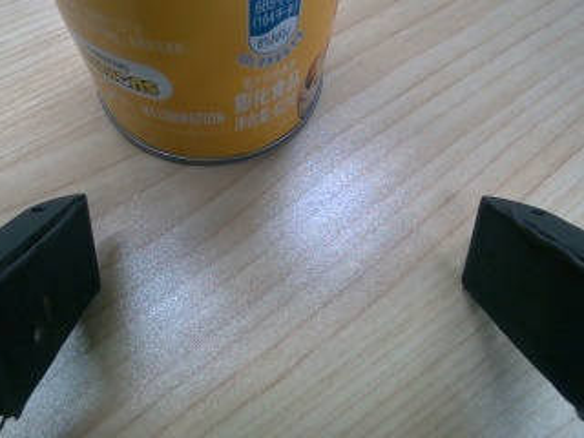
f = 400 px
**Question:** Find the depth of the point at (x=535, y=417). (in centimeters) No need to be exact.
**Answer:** 9cm

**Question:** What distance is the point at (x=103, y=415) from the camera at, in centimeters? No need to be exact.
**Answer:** 8cm

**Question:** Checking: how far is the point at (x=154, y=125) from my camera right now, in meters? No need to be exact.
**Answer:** 0.10m

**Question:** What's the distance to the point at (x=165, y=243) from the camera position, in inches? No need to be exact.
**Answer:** 4in

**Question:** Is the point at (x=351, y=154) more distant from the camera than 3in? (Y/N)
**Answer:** Y

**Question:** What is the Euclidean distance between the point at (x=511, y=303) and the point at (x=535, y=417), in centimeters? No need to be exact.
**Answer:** 3cm

